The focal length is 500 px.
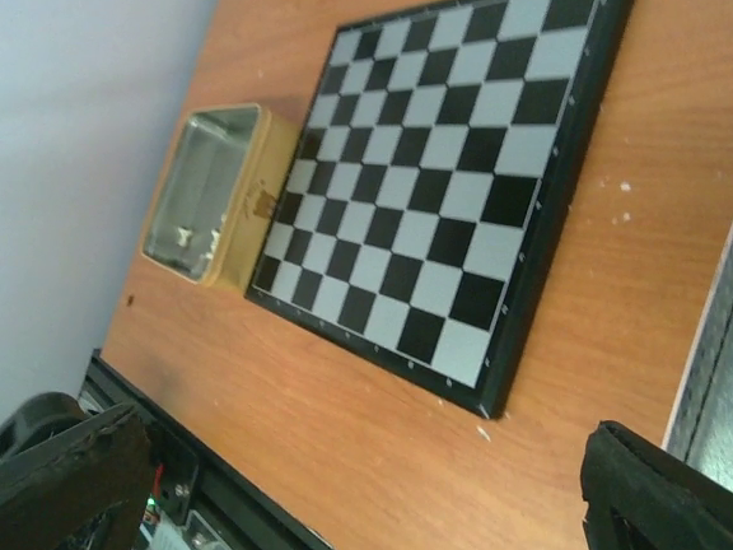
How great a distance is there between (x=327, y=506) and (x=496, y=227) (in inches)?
9.21

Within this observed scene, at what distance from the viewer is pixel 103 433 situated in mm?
79

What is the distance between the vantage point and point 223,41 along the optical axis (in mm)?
718

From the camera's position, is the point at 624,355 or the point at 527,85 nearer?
the point at 624,355

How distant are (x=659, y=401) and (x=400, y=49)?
12.53 inches

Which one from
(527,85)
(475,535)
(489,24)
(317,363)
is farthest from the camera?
(317,363)

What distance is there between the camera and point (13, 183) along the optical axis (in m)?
0.68

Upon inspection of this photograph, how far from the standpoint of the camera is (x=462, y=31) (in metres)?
0.36

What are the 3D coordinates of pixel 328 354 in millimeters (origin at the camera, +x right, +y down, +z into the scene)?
(-30, 64, 403)

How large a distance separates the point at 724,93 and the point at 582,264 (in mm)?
108

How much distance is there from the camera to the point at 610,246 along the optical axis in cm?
26.9

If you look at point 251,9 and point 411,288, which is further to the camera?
point 251,9

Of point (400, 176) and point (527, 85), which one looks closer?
point (527, 85)

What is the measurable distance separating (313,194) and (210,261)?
11.3 centimetres

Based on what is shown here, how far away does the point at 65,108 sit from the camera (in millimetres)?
711

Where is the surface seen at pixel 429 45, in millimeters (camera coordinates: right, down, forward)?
(49, -178, 381)

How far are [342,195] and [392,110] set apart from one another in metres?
0.08

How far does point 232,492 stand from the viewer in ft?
1.47

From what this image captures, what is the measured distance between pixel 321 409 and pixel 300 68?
36.7 centimetres

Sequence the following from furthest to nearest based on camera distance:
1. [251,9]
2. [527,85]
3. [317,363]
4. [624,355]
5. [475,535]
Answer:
[251,9], [317,363], [527,85], [475,535], [624,355]

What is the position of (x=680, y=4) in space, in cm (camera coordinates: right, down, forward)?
(17.5, -15.0, 27.1)

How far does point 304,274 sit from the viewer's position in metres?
0.42

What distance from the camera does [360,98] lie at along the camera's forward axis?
0.43 m
